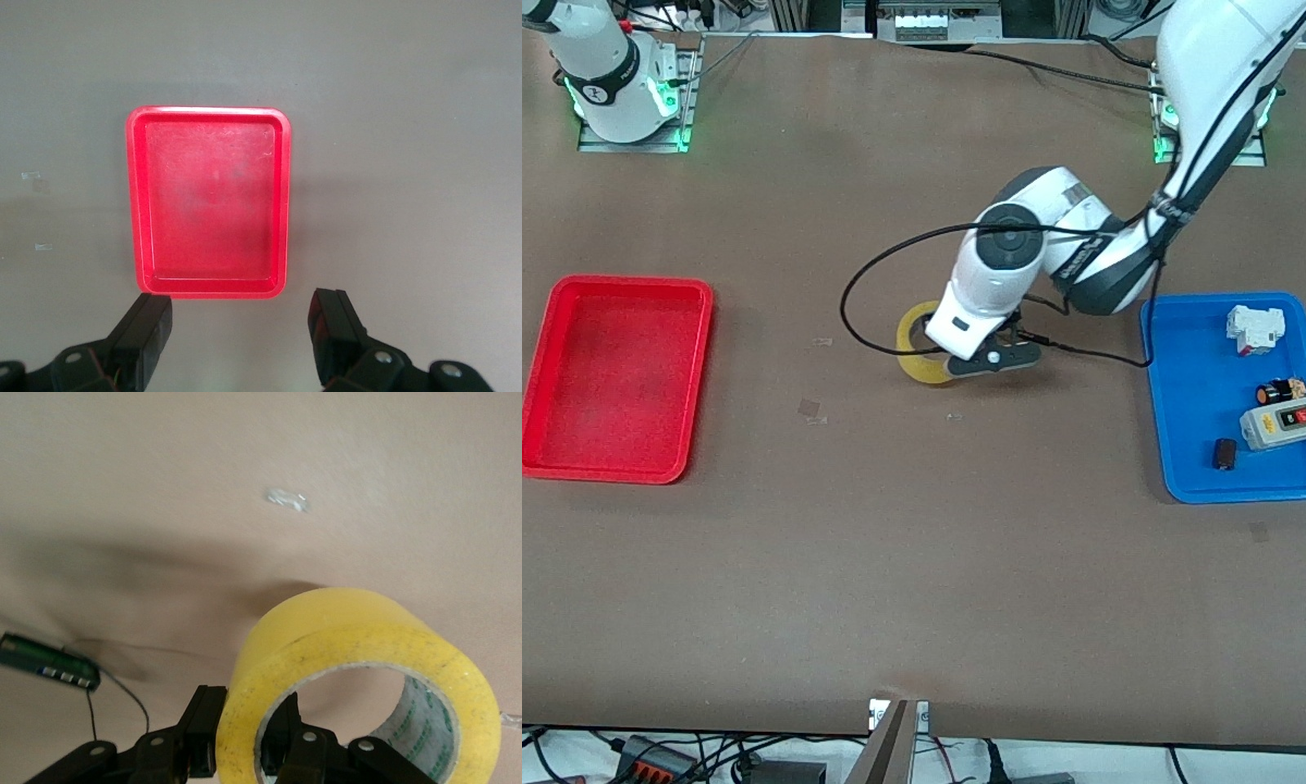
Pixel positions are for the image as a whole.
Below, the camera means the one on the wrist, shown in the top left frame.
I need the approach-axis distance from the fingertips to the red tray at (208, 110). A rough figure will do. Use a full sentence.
The approach depth from the fingertips to the red tray at (208, 110) is about 37 cm.
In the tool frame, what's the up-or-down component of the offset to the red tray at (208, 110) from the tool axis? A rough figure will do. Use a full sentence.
According to the wrist camera, the red tray at (208, 110) sits relative to the claw's center line at 16 cm up.
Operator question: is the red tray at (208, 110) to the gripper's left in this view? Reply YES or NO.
YES.
